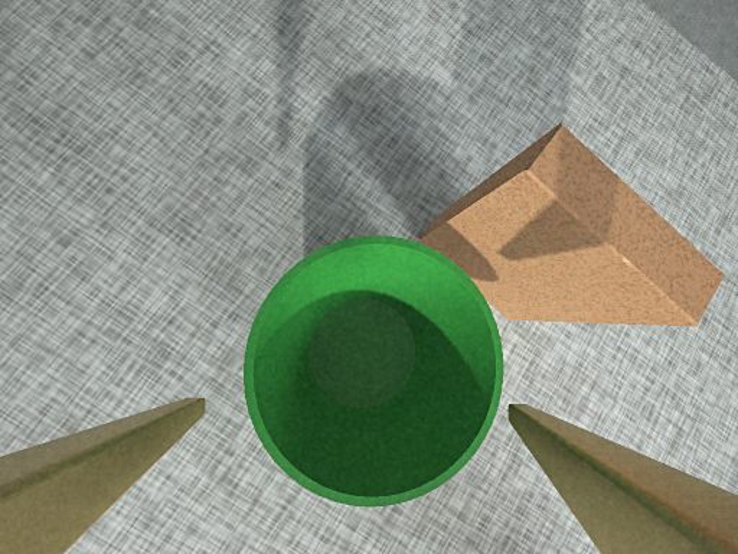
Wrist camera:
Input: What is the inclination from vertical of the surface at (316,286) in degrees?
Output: 24 degrees
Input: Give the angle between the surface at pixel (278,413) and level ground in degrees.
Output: 68 degrees
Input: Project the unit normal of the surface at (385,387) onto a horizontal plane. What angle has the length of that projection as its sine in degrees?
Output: 0 degrees
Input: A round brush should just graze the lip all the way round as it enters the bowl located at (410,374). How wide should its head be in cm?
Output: 10.6 cm
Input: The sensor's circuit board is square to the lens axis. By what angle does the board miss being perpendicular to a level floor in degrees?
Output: 78 degrees
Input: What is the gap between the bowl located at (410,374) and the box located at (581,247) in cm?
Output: 1.7 cm
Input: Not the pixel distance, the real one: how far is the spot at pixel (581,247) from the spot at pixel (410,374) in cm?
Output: 11.6 cm
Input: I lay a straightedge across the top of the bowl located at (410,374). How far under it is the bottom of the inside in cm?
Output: 5.0 cm
